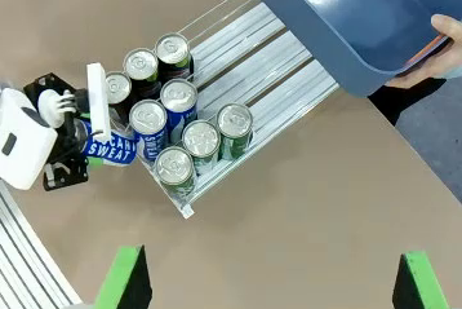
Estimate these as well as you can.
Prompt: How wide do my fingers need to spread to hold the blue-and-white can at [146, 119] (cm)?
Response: About 4.4 centimetres.

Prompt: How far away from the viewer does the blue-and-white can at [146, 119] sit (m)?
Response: About 0.621 metres.

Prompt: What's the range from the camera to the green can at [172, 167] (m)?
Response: About 0.607 metres.

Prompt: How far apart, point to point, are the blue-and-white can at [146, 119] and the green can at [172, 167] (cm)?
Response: About 7.6 centimetres.

